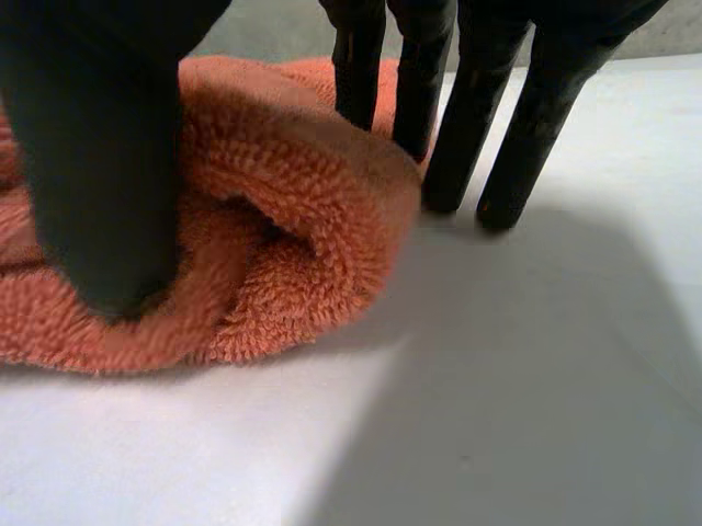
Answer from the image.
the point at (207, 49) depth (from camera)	79.3 centimeters
